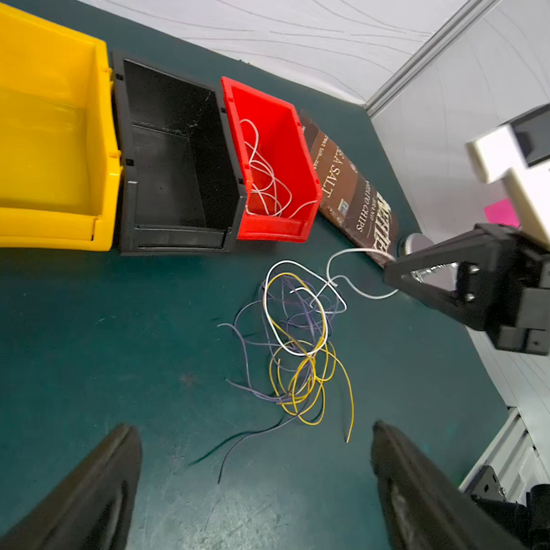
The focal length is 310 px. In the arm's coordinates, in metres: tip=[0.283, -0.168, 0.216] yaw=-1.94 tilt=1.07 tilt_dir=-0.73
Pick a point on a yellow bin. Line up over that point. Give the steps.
Yellow bin: at (10, 152)
Spot straight below the gripper: (116, 445)
Error right in the picture ≈ -0.137 m
Error up in the picture ≈ 0.218 m
Picture right, in the arm's axes = (cos(yaw), sin(yaw)) = (cos(-1.94), sin(-1.94)) = (-0.361, -0.933)
Picture up, in the arm's axes = (-sin(yaw), cos(yaw)) = (0.933, -0.361)
Move = error right · picture right + error up · picture up = -0.137 · (-0.361, -0.933) + 0.218 · (0.933, -0.361) = (0.253, 0.049) m
New position = tip + move = (0.283, -0.168) + (0.253, 0.049) = (0.536, -0.119) m
Distance to move = √(0.253² + 0.049²) = 0.258 m
Lined up before moving (within 0.02 m)? 0.258 ≥ 0.02, so no
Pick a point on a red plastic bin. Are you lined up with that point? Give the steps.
Red plastic bin: at (293, 206)
Spot straight below the gripper: (116, 445)
Error right in the picture ≈ 0.171 m
Error up in the picture ≈ 0.275 m
Picture right, in the arm's axes = (cos(yaw), sin(yaw)) = (cos(-1.94), sin(-1.94)) = (-0.361, -0.933)
Picture up, in the arm's axes = (-sin(yaw), cos(yaw)) = (0.933, -0.361)
Move = error right · picture right + error up · picture up = 0.171 · (-0.361, -0.933) + 0.275 · (0.933, -0.361) = (0.195, -0.259) m
New position = tip + move = (0.283, -0.168) + (0.195, -0.259) = (0.478, -0.427) m
Distance to move = √(0.195² + (-0.259)²) = 0.324 m
Lined up (within 0.02 m)? 0.324 ≥ 0.02, so no
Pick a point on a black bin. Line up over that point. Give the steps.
Black bin: at (182, 204)
Spot straight below the gripper: (116, 445)
Error right in the picture ≈ 0.025 m
Error up in the picture ≈ 0.234 m
Picture right, in the arm's axes = (cos(yaw), sin(yaw)) = (cos(-1.94), sin(-1.94)) = (-0.361, -0.933)
Picture up, in the arm's axes = (-sin(yaw), cos(yaw)) = (0.933, -0.361)
Move = error right · picture right + error up · picture up = 0.025 · (-0.361, -0.933) + 0.234 · (0.933, -0.361) = (0.209, -0.108) m
New position = tip + move = (0.283, -0.168) + (0.209, -0.108) = (0.492, -0.276) m
Distance to move = √(0.209² + (-0.108)²) = 0.235 m
Lined up before moving (within 0.02 m)? 0.235 ≥ 0.02, so no
